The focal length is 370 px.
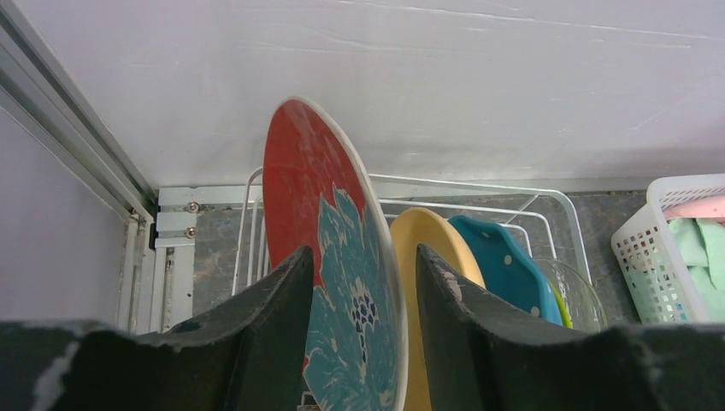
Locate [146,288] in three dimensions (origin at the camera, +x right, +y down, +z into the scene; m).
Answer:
(-0.232, 0.085, 0.383)

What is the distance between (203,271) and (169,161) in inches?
4.56

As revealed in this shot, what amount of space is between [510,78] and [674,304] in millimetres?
305

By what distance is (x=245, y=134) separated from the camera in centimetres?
34.4

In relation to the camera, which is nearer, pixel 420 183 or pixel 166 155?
pixel 166 155

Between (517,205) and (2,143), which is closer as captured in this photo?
(2,143)

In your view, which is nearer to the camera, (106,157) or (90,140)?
(90,140)

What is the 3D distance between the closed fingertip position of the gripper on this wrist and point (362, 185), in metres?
0.03

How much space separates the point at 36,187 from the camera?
0.838ft

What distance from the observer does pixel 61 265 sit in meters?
0.29

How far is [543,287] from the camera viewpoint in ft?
0.76

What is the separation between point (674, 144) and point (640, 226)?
14.8 centimetres

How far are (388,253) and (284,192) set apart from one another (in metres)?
0.10

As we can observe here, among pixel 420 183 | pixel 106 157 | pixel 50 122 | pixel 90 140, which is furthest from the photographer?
pixel 420 183

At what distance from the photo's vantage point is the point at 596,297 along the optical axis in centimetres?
44.2

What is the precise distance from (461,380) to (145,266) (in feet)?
1.33

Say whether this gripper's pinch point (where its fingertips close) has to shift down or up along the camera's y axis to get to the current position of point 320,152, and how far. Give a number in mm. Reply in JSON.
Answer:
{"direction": "up", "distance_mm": 42}

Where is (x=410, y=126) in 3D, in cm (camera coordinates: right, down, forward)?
(4.2, -8.0, 36.8)

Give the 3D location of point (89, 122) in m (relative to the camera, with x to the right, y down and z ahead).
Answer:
(-0.217, -0.065, 0.284)

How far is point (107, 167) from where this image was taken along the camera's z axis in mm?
322

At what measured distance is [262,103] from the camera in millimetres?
306

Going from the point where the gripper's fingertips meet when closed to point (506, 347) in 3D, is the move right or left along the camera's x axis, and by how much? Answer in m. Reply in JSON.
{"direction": "right", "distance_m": 0.022}

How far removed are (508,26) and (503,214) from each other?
26.3cm

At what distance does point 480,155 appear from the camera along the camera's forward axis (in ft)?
1.45

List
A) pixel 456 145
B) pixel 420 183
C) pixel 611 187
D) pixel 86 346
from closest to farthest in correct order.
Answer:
pixel 86 346
pixel 456 145
pixel 420 183
pixel 611 187

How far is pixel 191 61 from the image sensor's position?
25.6 centimetres

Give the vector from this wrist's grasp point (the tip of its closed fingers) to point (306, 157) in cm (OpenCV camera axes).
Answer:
(-2.7, -4.2, 2.6)
